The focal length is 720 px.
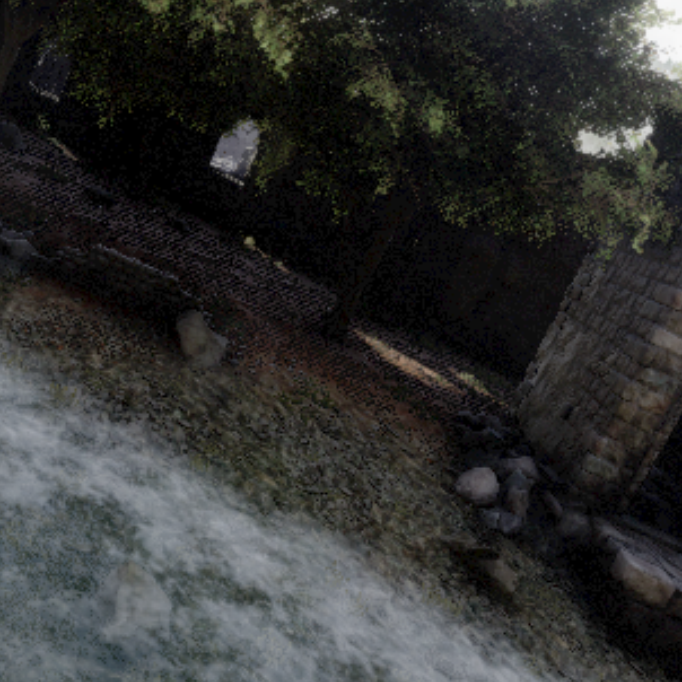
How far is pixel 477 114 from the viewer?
52.8ft

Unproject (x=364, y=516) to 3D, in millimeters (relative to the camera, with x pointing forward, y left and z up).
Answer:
(12964, -314, -2852)

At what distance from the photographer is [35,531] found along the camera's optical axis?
343 inches

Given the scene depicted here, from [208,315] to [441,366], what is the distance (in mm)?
10216

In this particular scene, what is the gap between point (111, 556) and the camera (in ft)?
30.8

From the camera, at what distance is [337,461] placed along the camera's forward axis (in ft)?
45.6

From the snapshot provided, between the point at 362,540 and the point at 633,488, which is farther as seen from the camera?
the point at 633,488

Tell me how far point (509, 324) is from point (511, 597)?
17780 millimetres

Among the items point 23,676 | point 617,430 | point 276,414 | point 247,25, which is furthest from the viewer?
point 247,25

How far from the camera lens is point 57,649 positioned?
8002 mm

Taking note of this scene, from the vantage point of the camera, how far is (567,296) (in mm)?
21215

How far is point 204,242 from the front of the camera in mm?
21956

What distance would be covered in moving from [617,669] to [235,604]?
23.3 ft

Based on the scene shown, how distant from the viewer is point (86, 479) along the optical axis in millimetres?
10180

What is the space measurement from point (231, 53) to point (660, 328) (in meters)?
11.2

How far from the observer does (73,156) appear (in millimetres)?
24664

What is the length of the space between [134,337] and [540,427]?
34.8ft

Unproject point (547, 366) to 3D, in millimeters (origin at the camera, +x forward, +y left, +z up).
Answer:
(20388, -5380, -511)

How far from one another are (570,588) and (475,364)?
13.4 m

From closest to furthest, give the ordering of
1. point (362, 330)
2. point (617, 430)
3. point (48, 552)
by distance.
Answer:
point (48, 552) → point (617, 430) → point (362, 330)

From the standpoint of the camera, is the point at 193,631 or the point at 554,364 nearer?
the point at 193,631

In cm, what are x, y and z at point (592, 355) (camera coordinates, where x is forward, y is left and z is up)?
(1793, -576, -18)

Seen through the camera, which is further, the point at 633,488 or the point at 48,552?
the point at 633,488
